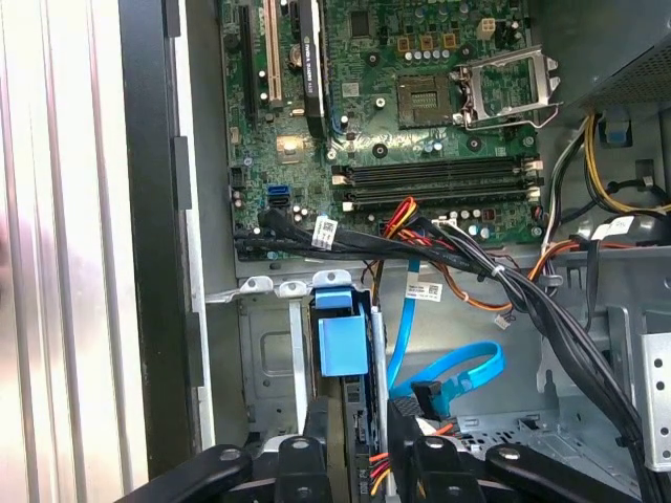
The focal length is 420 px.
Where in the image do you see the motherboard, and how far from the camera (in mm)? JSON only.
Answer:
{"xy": [419, 94], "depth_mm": 331}

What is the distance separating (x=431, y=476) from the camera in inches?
3.73

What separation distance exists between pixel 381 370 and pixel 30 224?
0.33 meters

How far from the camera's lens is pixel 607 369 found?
0.23 m

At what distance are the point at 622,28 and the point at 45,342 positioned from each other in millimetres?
473

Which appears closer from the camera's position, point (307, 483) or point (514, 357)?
point (307, 483)

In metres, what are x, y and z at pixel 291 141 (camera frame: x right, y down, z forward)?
(-0.033, -0.091, 0.332)

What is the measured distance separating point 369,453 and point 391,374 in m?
0.08

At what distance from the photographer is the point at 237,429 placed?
300mm

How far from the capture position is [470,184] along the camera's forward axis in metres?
0.32

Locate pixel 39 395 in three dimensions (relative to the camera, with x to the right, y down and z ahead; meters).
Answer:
(-0.249, 0.119, 0.349)

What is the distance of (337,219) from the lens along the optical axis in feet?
1.08

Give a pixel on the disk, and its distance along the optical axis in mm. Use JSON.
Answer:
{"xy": [340, 340], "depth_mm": 188}

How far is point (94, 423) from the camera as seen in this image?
0.35 meters

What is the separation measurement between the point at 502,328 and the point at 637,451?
14.1cm

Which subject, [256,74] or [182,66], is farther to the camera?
[256,74]

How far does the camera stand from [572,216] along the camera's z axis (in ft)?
1.10

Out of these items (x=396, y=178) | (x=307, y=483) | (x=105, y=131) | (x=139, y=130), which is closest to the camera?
(x=307, y=483)

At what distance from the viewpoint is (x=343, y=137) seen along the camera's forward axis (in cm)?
33.2
